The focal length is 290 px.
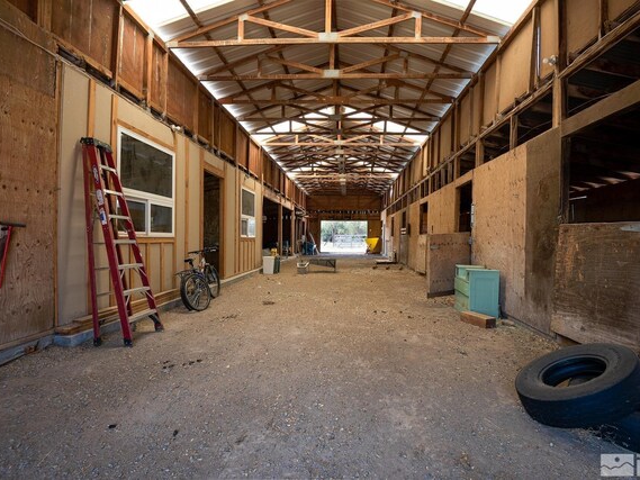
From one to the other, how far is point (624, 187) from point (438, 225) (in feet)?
15.7

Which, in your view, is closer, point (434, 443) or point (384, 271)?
point (434, 443)

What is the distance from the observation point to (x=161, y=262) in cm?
485

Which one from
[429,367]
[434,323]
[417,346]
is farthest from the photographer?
[434,323]

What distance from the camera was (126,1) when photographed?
13.7 feet

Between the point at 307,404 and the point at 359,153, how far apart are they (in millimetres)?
11837

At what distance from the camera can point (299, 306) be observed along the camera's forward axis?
5086mm

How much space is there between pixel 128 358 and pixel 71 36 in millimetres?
3579

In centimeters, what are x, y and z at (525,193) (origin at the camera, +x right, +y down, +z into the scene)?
(273, -61, 374)

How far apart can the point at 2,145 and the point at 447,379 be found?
4.41 meters

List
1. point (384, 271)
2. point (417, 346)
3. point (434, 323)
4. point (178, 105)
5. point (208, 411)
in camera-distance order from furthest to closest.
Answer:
point (384, 271), point (178, 105), point (434, 323), point (417, 346), point (208, 411)

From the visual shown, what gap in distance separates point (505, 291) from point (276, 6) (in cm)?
597

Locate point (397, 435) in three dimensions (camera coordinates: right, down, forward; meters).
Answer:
(0.47, 1.17, 1.74)

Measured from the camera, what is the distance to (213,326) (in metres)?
4.00

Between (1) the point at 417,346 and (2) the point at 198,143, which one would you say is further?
(2) the point at 198,143

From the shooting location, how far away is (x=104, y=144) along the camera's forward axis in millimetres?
3446

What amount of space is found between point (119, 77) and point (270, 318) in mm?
3870

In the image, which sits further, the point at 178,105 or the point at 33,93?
the point at 178,105

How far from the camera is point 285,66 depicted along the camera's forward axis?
22.6ft

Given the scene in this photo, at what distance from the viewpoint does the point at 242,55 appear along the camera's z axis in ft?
20.0

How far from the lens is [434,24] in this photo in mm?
5121

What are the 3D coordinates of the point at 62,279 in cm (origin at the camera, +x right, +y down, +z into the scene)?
(-273, 42, 327)

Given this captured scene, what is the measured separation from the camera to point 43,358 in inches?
115
